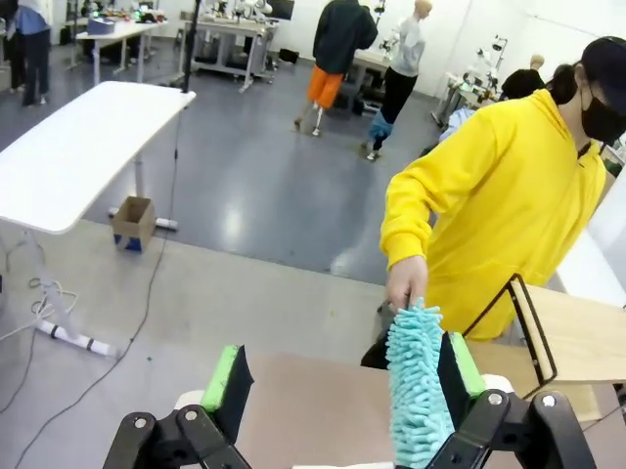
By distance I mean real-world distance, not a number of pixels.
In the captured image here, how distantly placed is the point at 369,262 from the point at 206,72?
3766 millimetres

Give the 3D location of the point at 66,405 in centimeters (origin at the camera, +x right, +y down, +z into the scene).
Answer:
(-112.4, 67.4, 116.8)

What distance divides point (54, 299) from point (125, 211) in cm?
83.6

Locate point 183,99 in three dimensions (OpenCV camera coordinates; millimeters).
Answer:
(-669, -751, 1527)

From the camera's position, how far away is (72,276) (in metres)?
1.64

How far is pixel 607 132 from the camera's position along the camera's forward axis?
0.51 meters

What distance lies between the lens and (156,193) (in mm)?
2282

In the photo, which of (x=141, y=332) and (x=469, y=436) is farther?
(x=141, y=332)

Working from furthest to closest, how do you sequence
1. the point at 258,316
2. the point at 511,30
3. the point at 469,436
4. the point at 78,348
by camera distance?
the point at 511,30 > the point at 258,316 > the point at 78,348 > the point at 469,436

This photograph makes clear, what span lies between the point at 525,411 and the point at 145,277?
1988mm

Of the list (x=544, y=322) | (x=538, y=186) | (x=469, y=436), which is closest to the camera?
(x=469, y=436)

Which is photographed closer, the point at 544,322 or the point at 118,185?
the point at 544,322

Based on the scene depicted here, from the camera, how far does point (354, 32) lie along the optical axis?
286.3 cm

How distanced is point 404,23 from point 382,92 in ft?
6.31

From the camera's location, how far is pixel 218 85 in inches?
158.51

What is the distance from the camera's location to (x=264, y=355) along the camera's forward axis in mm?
724

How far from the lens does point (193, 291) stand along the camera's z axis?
5.949 ft

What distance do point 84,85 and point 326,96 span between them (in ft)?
9.93

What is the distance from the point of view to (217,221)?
2.25 metres

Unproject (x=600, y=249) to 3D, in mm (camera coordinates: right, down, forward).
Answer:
(1670, -18, 1639)

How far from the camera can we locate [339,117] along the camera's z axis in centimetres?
403.6

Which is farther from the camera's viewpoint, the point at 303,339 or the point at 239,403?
the point at 303,339

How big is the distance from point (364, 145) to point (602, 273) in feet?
8.95
